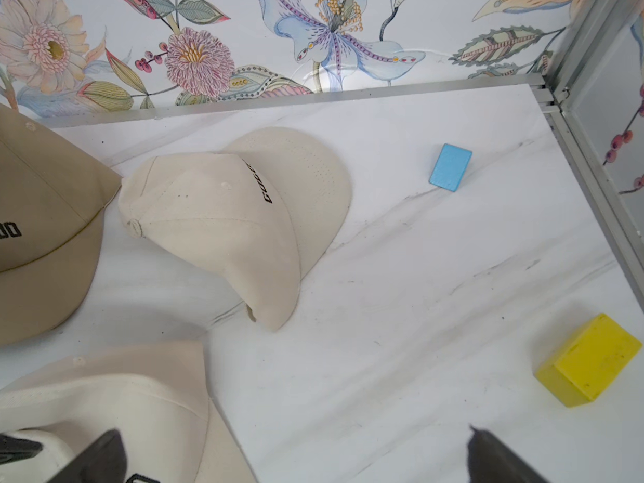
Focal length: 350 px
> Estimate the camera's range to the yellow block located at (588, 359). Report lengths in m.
~0.246 m
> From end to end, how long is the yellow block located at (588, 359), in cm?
~6.6 cm
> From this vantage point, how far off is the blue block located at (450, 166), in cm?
~35.6 cm
